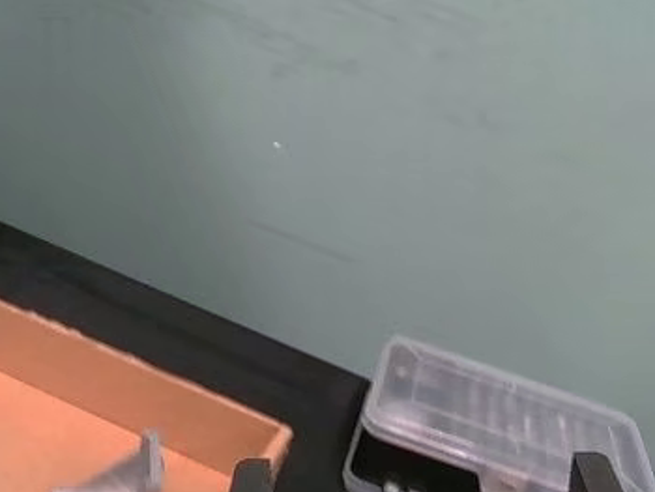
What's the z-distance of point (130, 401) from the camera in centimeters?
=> 37.0 cm
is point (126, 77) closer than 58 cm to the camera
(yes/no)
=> no
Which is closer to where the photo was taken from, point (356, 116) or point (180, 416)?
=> point (180, 416)
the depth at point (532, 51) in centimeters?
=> 63.3 cm
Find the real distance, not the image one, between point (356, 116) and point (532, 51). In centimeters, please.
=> 17.4 cm
